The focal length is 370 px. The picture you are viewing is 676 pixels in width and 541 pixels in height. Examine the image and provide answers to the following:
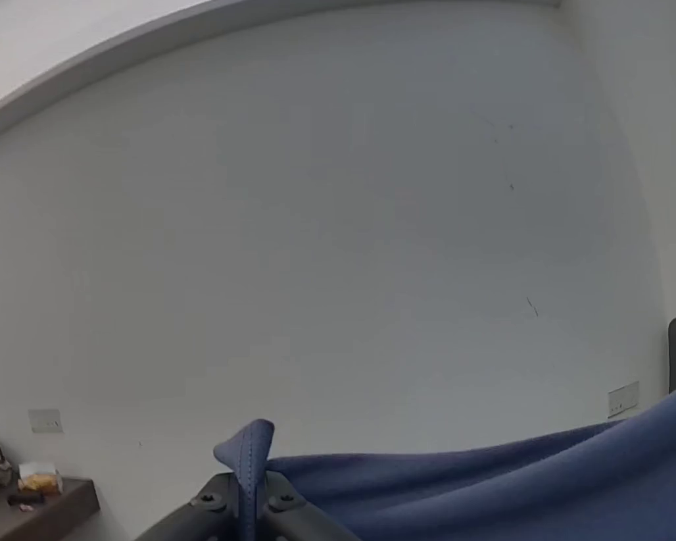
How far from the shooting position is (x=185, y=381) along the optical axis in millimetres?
1088

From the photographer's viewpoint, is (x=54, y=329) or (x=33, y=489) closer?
(x=33, y=489)

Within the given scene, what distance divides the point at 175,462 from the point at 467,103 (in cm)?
159.3

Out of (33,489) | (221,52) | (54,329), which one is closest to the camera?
(33,489)

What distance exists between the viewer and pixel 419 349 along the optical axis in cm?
111.5

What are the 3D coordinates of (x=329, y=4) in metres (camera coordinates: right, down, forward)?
(0.028, -1.016, 1.226)

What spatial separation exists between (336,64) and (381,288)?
0.80 meters

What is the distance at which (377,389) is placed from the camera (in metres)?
1.10

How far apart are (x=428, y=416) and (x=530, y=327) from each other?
0.44 meters

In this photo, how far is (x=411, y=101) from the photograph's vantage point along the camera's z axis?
1.21 m

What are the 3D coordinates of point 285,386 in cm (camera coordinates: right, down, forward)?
(-15.3, 35.3, 109.5)

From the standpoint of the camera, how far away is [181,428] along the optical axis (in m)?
1.07

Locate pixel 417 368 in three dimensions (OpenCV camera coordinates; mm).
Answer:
(249, 288, 1109)

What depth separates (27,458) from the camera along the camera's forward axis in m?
1.02

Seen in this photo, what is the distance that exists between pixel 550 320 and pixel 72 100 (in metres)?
1.99

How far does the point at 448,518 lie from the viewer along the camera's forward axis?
13.1 centimetres

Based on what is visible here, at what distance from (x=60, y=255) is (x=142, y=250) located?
0.37 m

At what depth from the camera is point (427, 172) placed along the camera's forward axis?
3.878ft

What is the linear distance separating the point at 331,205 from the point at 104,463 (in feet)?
4.01

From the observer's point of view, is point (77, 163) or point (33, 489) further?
point (77, 163)

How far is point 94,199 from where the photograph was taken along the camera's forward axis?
1153mm

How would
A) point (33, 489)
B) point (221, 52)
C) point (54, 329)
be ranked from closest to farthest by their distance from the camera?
point (33, 489) < point (54, 329) < point (221, 52)
